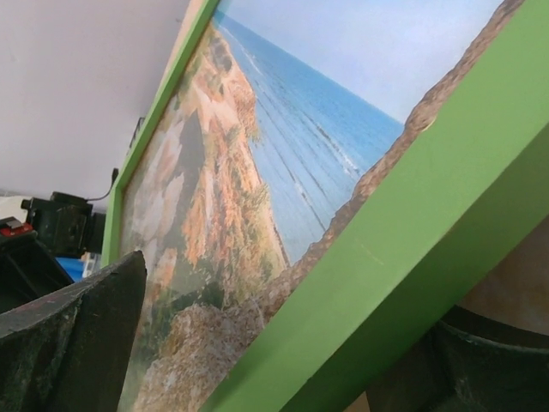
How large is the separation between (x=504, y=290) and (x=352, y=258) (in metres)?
0.05

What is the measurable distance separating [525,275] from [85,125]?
31.75 inches

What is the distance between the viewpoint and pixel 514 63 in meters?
0.07

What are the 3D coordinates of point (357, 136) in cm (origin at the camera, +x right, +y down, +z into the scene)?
(3.1, -2.6, 14.0)

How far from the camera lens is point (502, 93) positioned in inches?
2.86

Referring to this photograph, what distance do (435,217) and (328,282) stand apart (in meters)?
0.03

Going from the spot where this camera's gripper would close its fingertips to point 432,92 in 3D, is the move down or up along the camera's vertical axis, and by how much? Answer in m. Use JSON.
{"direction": "up", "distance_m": 0.057}

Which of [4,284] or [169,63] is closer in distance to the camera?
[4,284]

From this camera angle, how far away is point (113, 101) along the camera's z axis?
726 mm

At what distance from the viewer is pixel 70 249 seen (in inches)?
19.56

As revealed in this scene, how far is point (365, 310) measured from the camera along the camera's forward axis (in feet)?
0.27

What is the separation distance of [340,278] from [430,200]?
28 mm

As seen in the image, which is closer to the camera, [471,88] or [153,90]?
[471,88]

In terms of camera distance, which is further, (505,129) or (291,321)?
(291,321)

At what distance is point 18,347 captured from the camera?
0.06 metres

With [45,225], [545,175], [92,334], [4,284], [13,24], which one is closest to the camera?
[545,175]

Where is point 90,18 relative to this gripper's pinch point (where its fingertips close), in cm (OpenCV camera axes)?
(-30.4, -34.4, 46.9)

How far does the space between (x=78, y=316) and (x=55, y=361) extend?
1.3 cm

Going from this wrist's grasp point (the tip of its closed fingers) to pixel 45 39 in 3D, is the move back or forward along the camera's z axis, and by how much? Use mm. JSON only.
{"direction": "forward", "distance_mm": 471}

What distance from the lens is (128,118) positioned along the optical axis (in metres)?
0.76

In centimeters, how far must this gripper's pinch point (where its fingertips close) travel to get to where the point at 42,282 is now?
16.2

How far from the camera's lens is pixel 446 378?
7.3cm

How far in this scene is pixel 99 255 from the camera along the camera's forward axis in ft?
1.72

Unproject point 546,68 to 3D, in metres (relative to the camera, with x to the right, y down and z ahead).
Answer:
(0.048, -0.024, 0.067)

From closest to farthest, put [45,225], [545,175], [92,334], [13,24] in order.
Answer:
[545,175], [92,334], [45,225], [13,24]

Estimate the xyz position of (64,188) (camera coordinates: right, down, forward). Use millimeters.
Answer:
(-484, -41, 826)

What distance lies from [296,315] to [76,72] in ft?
2.42
